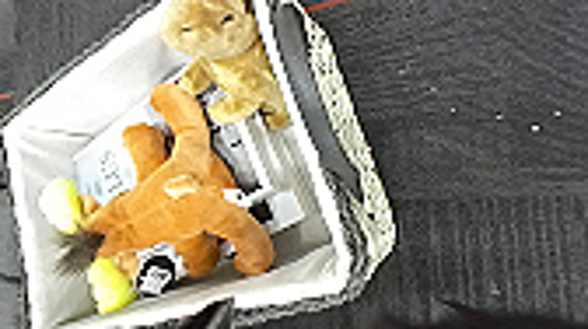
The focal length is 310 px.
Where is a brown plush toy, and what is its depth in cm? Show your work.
Position in the image: (173, 211)
Edge pixels: (99, 237), (226, 170)
Size in pixels = √((226 - 99)² + (237 - 170)²) = 144 px
Physical size ≈ 13.1 cm
Distance from the camera = focal length × physical size / size in pixels = 310 × 13.1 / 144 = 28.2 cm
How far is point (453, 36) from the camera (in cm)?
33.0
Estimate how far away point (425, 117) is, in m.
0.338
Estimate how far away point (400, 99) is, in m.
0.350
